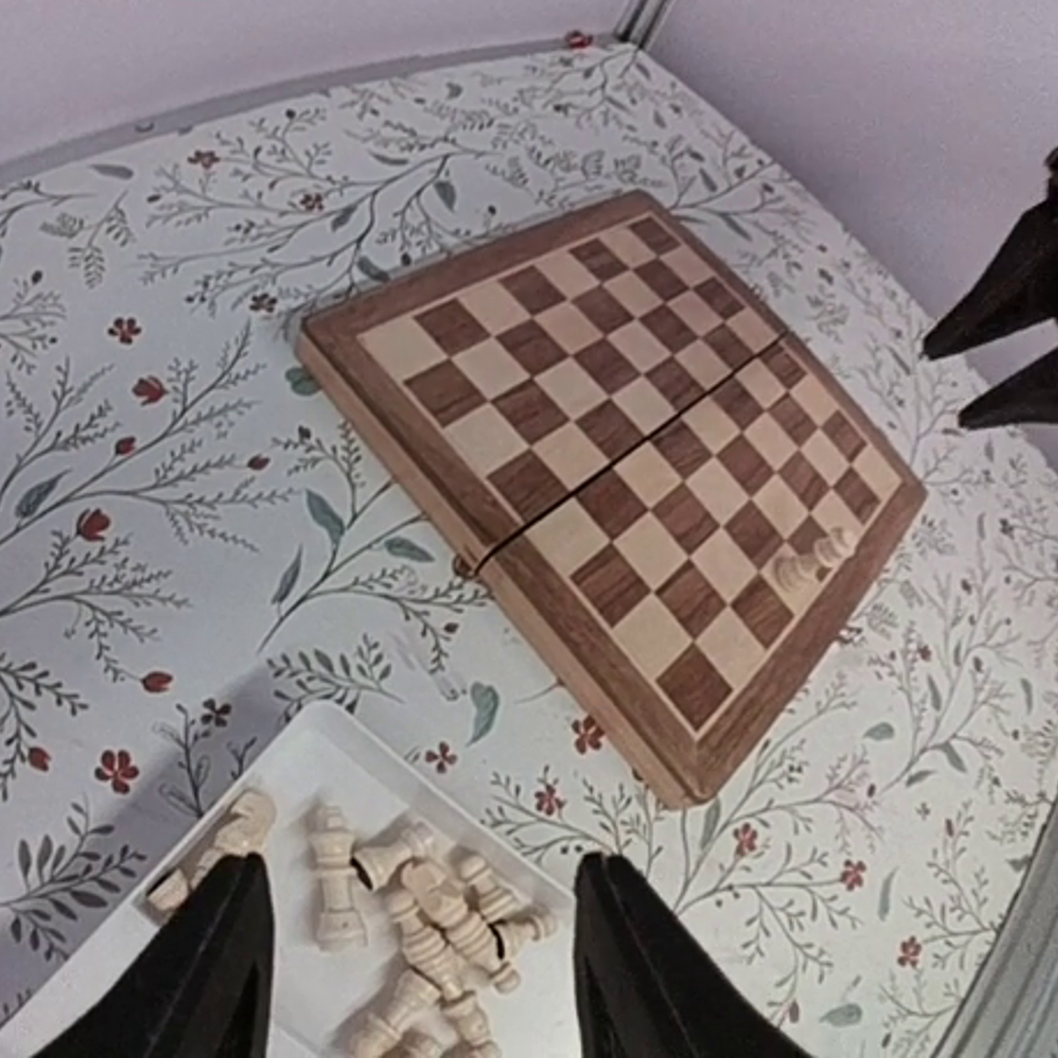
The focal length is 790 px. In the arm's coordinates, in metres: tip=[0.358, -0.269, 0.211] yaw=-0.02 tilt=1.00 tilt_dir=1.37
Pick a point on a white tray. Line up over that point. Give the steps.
White tray: pixel (327, 758)
Spot straight below the gripper: (273, 900)
Error right in the picture ≈ 0.018 m
Error up in the picture ≈ 0.058 m
Picture right, in the arm's axes = (cos(yaw), sin(yaw)) = (cos(-0.02), sin(-0.02)) = (1.000, -0.020)
Picture up, in the arm's axes = (-sin(yaw), cos(yaw)) = (0.020, 1.000)
Move = error right · picture right + error up · picture up = 0.018 · (1.000, -0.020) + 0.058 · (0.020, 1.000) = (0.019, 0.058) m
Goal = tip + move = (0.358, -0.269) + (0.019, 0.058) = (0.377, -0.211) m
Length of the move = √(0.019² + 0.058²) = 0.061 m
Lined up already (within 0.02 m)? 0.061 ≥ 0.02, so no
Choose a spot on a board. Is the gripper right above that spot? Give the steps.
Board: pixel (517, 364)
Spot straight below the gripper: (273, 900)
Error right in the picture ≈ 0.098 m
Error up in the picture ≈ 0.251 m
Picture right, in the arm's axes = (cos(yaw), sin(yaw)) = (cos(-0.02), sin(-0.02)) = (1.000, -0.020)
Picture up, in the arm's axes = (-sin(yaw), cos(yaw)) = (0.020, 1.000)
Move = error right · picture right + error up · picture up = 0.098 · (1.000, -0.020) + 0.251 · (0.020, 1.000) = (0.103, 0.249) m
Goal = tip + move = (0.358, -0.269) + (0.103, 0.249) = (0.461, -0.020) m
Length of the move = √(0.103² + 0.249²) = 0.269 m
Lined up (within 0.02 m)? 0.269 ≥ 0.02, so no
